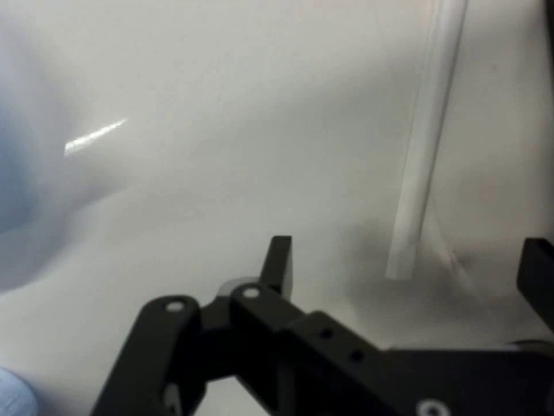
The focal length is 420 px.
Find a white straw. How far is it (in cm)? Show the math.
Location: (426, 139)
Endpoints: (409, 136), (439, 141)
Size in the image = √((439 − 409)² + (141 − 136)²) = 30 px
Physical size ≈ 1.4 cm
Distance = focal length × physical size ÷ size in the image = 420 × 1.4 ÷ 30 = 19.6 cm
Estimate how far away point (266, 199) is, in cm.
19.7
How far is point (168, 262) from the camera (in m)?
0.21
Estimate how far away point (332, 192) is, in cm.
19.8
